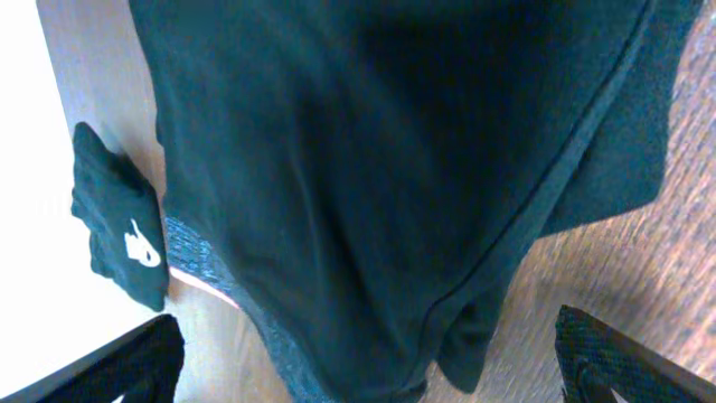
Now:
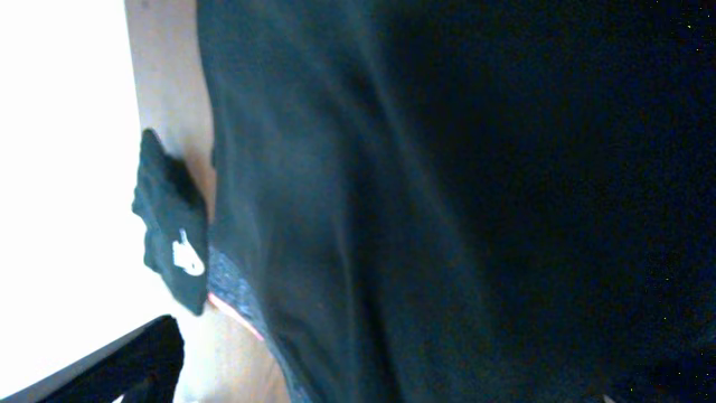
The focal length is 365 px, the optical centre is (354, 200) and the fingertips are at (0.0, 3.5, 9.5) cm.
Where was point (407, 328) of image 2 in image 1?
[365, 224]
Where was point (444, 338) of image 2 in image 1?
[401, 217]
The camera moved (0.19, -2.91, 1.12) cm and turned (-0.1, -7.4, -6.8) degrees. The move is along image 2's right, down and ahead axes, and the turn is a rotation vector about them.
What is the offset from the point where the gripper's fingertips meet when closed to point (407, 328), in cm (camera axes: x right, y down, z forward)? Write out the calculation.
Same point in image 1: (365, 224)
Lens distortion: small
Corrected for the turn = (365, 224) rotated by (0.1, 7.4, 6.8) degrees = (410, 228)
Parallax in y = 228 - 328 = -100 px
Pixels from centre = 228 - 200 = 28 px
Depth = (focal length * move down - pixels from centre * move ahead) / parallax = (365 * (-2.91) - 28 * 1.12) / (-100) = (-1062.15 - 31.36) / (-100) = -1093.51 / (-100) = 10.9 cm
Right of the camera = (x - centre x) * depth / focal length = (407 - 354) * 10.9 / 365 = 1.6 cm
Down from the camera = (y - centre y) * depth / focal length = (328 - 200) * 10.9 / 365 = 3.8 cm
Offset = (right, down, depth) - fingertips = (1.6, 3.8, 10.9) - (0.0, 3.5, 9.5) = (1.6, 0.3, 1.4) cm
Between the fingers? maybe
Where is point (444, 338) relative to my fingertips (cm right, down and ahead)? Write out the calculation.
Same point in image 1: (401, 217)
Lens distortion: small
Corrected for the turn = (401, 217) rotated by (0.1, 7.4, 6.8) degrees = (447, 225)
Parallax in y = 225 - 338 = -113 px
Pixels from centre = 225 - 200 = 25 px
Depth = (focal length * move down - pixels from centre * move ahead) / parallax = (365 * (-2.91) - 25 * 1.12) / (-113) = (-1062.15 - 28) / (-113) = -1090.15 / (-113) = 9.6 cm
Right of the camera = (x - centre x) * depth / focal length = (444 - 354) * 9.6 / 365 = 2.4 cm
Down from the camera = (y - centre y) * depth / focal length = (338 - 200) * 9.6 / 365 = 3.6 cm
Offset = (right, down, depth) - fingertips = (2.4, 3.6, 9.6) - (0.0, 3.5, 9.5) = (2.4, 0.1, 0.1) cm
Between the fingers? maybe
